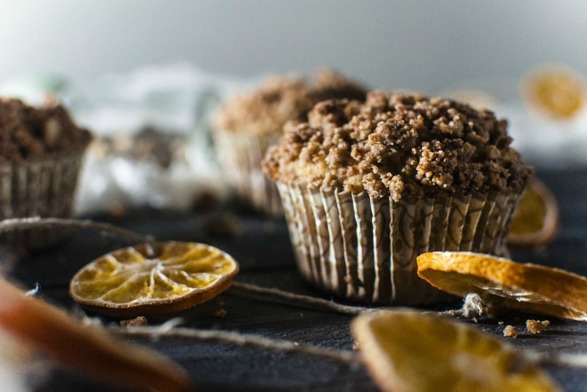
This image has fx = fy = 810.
How far apart are the pleated muffin wrapper at column 388, row 239 and the muffin top at column 397, row 147 in real space, point to point? Reply in plain English.
About 2.5 cm.

Could you figure out which of the baked good at column 394, row 190 and the second blurred muffin at column 266, row 129 is farther away? Reply in plain English.
the second blurred muffin

Need depth of the pleated muffin wrapper at column 388, row 239 from the camera. Reply in plain English.
Somewhere near 21.9 cm.

distance from camera to the muffin top at column 397, row 147? Reply in plain English.
Around 21.4 cm.

